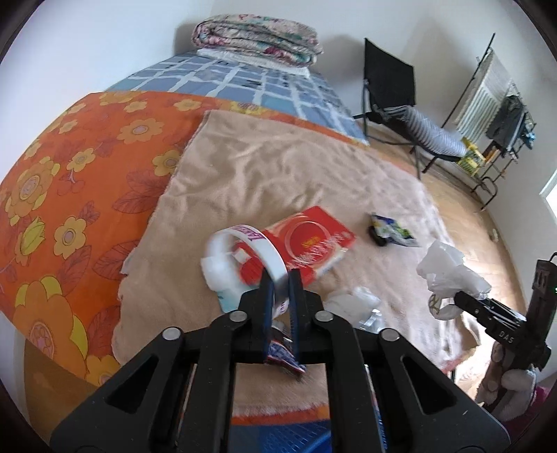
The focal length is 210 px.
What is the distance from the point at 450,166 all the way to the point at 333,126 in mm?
2272

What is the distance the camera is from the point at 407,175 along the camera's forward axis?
21.82 inches

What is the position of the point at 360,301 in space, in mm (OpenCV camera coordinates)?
(89, 89, 213)

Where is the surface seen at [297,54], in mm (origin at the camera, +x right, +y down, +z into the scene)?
(101, -950, 960)

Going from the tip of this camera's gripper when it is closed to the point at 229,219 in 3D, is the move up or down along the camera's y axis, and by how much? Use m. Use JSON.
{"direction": "up", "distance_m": 0.036}

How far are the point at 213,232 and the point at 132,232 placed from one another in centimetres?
10.8

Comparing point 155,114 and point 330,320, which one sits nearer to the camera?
point 330,320

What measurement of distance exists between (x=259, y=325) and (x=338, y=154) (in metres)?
0.454

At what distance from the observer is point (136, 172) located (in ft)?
0.918

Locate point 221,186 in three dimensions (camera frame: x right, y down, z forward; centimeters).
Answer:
(-8.2, -4.7, 29.2)

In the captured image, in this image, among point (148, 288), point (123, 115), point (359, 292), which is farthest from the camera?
point (123, 115)

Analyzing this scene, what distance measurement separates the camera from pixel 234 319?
0.075 m

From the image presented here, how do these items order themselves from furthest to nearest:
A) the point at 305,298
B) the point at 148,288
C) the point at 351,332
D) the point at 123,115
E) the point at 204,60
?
the point at 204,60 → the point at 123,115 → the point at 148,288 → the point at 305,298 → the point at 351,332

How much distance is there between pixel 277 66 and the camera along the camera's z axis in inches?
39.54

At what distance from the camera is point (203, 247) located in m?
0.234

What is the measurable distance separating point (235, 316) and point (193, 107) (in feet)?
1.699

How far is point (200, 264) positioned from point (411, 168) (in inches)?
70.83

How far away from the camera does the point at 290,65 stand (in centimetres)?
101.4

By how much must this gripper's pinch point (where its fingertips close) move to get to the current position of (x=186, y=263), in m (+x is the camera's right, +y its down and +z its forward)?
(-0.102, 0.012, 0.085)

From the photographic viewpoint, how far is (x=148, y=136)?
33.7 centimetres

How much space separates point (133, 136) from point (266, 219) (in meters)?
0.320

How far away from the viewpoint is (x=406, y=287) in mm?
291

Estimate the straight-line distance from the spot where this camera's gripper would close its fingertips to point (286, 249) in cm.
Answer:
9.2

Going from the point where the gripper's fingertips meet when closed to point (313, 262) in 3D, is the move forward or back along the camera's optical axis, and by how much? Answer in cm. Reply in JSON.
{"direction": "forward", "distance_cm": 8.5}

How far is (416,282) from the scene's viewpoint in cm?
30.6

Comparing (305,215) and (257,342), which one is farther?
(305,215)

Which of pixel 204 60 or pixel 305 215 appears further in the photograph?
pixel 204 60
